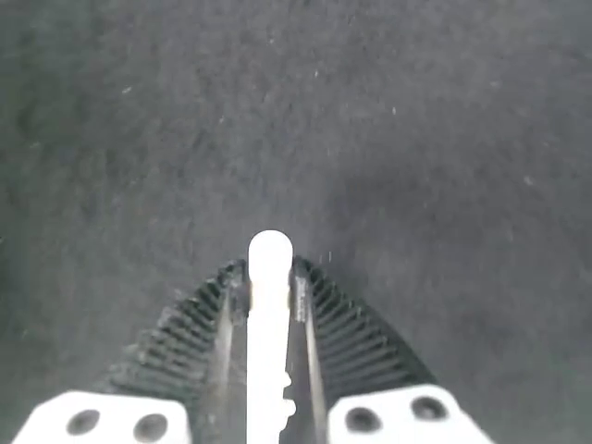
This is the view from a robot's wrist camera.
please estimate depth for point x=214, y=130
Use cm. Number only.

14.3

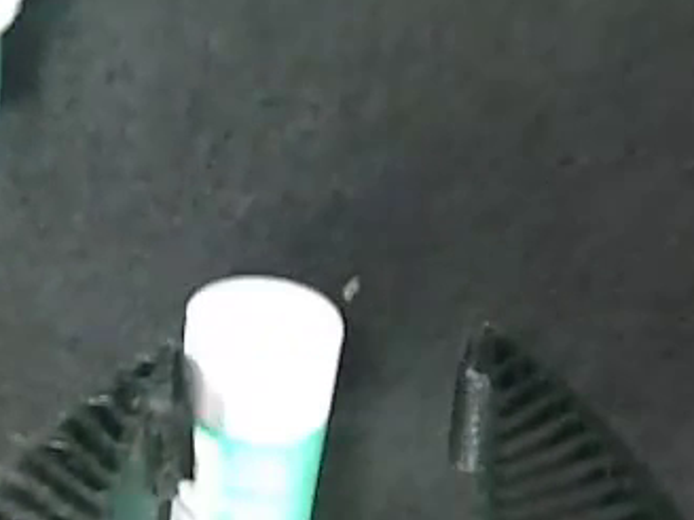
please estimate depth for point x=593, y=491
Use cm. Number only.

10.1

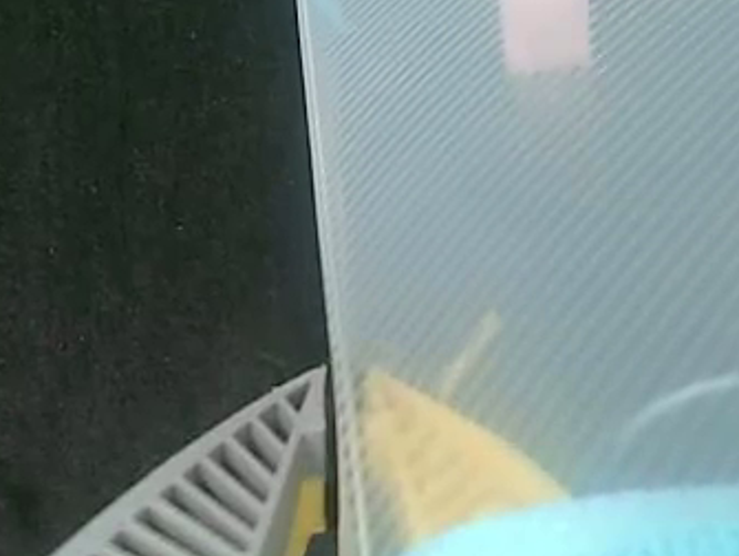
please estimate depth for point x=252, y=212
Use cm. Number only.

24.1

